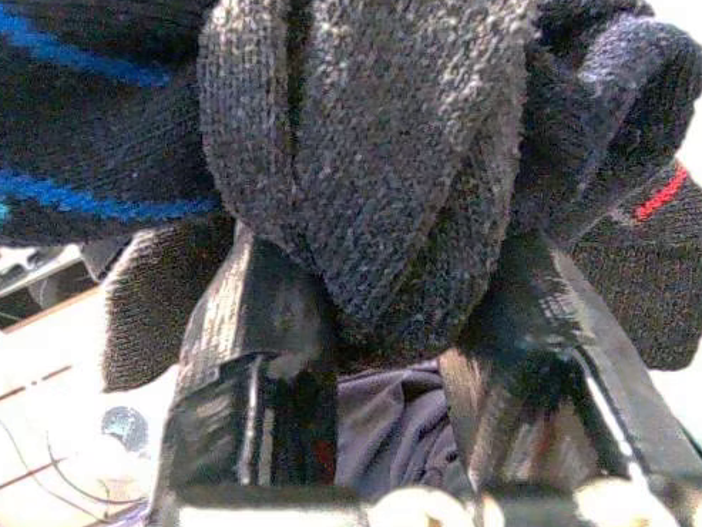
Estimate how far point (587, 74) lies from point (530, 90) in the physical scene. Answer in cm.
0.7 cm
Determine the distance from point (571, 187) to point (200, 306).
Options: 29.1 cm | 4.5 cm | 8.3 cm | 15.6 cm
4.5 cm
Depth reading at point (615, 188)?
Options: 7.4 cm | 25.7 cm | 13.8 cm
7.4 cm
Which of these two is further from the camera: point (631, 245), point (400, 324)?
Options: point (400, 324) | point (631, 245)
point (631, 245)
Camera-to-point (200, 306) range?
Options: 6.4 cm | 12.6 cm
6.4 cm
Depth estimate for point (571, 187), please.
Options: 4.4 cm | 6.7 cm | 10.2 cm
6.7 cm
